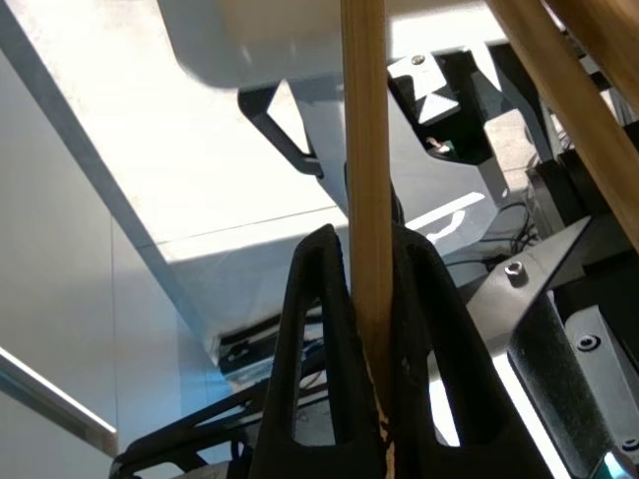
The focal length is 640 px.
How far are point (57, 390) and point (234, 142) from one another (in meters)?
0.48

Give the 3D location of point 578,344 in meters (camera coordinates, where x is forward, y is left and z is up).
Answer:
(0.314, -0.126, -0.052)

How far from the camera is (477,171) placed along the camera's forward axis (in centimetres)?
71.3

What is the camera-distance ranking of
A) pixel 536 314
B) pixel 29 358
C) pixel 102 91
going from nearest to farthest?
1. pixel 536 314
2. pixel 29 358
3. pixel 102 91

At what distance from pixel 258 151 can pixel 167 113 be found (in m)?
0.15

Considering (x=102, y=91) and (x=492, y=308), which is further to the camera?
(x=102, y=91)

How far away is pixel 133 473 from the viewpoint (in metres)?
0.41

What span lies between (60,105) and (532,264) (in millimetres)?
728

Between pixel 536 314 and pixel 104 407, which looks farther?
pixel 104 407

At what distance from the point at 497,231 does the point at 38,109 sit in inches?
23.15

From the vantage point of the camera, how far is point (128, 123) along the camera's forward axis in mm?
920

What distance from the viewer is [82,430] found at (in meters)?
0.65

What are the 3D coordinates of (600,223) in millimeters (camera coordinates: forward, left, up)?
(331, -143, 8)

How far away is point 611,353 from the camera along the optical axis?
31.3 cm

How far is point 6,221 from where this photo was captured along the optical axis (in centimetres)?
61.2

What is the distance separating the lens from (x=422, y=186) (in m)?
0.72

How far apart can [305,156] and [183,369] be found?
615 millimetres

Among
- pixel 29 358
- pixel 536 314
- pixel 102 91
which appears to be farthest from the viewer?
pixel 102 91

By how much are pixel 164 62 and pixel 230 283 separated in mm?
516

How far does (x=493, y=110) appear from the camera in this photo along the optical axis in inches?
25.93

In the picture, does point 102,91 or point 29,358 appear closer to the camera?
point 29,358

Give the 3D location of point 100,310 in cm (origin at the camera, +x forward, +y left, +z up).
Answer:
(81.3, 28.4, -9.1)

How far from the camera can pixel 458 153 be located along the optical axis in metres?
0.69
